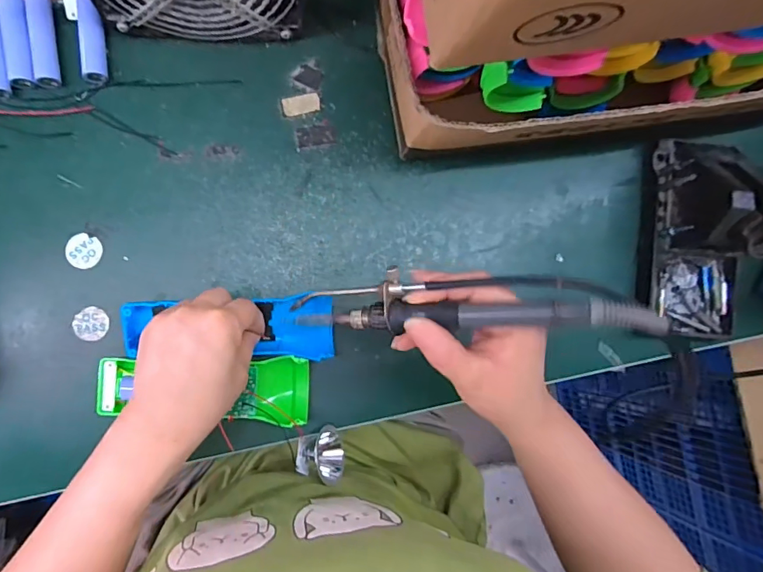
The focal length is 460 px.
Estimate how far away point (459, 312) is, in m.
0.25
